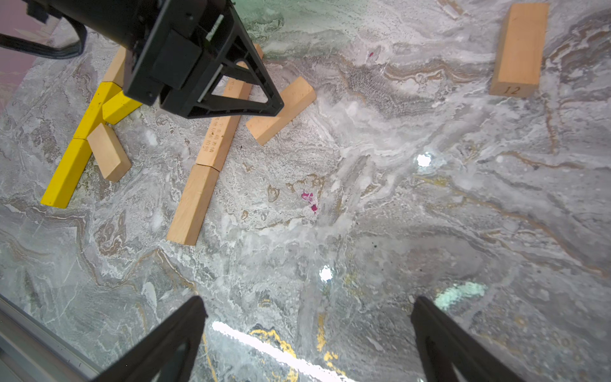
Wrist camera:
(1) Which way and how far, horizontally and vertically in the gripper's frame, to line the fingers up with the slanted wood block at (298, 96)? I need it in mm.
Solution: 10 mm to the left, 68 mm up.
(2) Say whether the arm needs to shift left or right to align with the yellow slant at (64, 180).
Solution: Left.
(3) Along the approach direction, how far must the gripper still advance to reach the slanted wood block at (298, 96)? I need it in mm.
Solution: 169 mm.
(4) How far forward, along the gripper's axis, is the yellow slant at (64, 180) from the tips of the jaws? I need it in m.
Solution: 0.194 m.
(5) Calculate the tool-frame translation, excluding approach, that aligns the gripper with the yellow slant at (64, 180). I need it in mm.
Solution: 324 mm to the left, 33 mm down.
